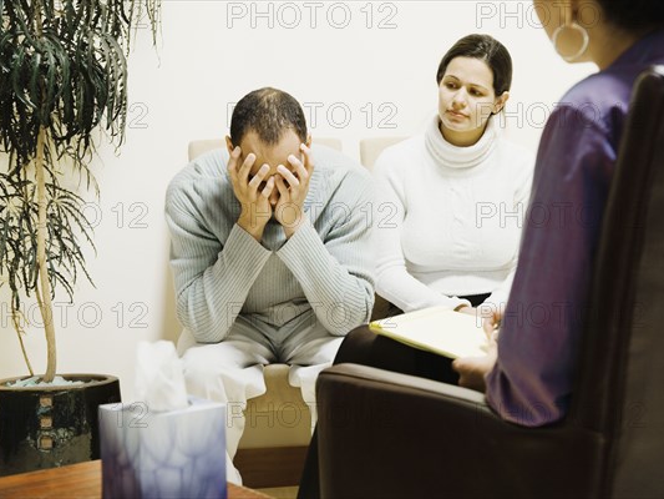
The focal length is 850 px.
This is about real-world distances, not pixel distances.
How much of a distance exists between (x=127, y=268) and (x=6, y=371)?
0.44 meters

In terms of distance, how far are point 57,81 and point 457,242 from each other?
1113 millimetres

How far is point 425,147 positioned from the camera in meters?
2.41

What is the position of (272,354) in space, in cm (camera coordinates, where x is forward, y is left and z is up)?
(212, 15, -26)

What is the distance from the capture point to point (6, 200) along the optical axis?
2.17 meters

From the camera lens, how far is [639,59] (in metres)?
0.90

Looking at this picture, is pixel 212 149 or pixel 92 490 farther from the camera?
pixel 212 149

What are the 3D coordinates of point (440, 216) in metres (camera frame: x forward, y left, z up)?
(2.35, -0.30, 0.09)

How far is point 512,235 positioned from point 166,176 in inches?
40.1

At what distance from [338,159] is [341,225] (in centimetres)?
20

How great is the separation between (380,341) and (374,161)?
3.83ft

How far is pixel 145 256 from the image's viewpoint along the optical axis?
2.53 metres

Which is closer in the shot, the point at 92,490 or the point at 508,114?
the point at 92,490

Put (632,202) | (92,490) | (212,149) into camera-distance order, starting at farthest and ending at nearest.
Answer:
(212,149) → (92,490) → (632,202)

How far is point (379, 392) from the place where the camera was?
102 centimetres

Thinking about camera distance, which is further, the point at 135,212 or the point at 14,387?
the point at 135,212

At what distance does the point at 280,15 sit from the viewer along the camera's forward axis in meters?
2.58

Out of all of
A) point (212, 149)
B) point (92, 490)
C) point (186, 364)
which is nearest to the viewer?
point (92, 490)

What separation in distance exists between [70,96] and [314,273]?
74cm

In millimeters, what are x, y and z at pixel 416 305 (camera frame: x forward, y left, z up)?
(2184, -218, -142)

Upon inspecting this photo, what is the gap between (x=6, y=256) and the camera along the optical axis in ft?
7.07

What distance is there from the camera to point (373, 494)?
3.39 ft

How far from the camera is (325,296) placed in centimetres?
199
